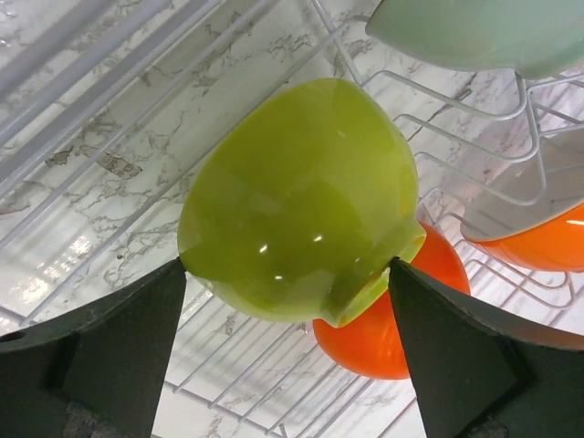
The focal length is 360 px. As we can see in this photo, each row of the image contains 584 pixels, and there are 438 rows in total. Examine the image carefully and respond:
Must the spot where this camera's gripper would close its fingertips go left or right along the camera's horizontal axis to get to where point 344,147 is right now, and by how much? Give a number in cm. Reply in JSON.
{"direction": "right", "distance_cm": 2.0}

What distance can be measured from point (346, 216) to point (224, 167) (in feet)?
0.141

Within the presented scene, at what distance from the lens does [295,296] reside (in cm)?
12.6

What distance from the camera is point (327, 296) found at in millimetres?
130

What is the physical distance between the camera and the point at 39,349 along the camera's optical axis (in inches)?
2.52

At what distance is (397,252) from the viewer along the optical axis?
0.455ft

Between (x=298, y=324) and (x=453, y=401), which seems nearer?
(x=453, y=401)

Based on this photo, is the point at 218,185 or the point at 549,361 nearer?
the point at 549,361

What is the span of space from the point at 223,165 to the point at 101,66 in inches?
3.32

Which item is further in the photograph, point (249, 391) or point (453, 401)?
point (249, 391)

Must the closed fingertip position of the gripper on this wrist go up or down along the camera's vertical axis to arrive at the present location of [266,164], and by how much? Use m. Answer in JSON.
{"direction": "up", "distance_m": 0.038}

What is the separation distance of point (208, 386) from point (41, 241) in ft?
0.465

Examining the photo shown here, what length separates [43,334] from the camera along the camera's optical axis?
3.01 inches

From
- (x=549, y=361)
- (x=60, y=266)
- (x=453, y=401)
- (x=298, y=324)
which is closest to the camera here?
(x=549, y=361)

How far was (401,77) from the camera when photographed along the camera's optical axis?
0.716 ft

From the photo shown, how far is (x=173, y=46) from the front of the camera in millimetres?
162

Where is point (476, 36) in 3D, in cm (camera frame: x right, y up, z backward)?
(6.3, 6.2, -11.9)

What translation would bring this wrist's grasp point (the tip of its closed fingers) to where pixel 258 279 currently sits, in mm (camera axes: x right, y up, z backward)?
(-9, 0, 27)

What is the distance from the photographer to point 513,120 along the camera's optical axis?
281mm

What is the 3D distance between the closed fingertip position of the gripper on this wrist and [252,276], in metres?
0.030

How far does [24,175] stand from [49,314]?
72 millimetres

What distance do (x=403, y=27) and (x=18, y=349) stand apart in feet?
0.463

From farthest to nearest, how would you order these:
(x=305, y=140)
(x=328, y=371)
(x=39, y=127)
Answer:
1. (x=328, y=371)
2. (x=39, y=127)
3. (x=305, y=140)

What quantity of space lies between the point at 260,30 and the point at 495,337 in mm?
166

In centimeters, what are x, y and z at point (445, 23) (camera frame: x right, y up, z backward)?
(5.1, 6.5, -11.7)

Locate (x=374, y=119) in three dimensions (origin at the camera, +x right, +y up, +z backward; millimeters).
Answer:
(30, 36, -127)

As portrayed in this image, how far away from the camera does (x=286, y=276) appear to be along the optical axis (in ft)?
0.397
